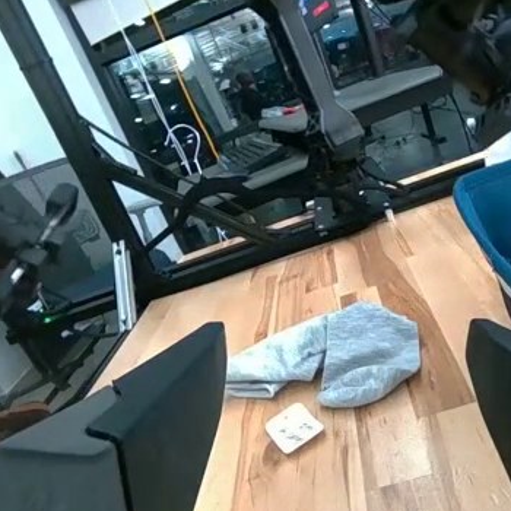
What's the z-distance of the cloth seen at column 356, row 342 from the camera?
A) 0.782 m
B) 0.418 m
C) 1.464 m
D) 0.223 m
B
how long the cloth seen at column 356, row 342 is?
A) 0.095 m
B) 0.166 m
B
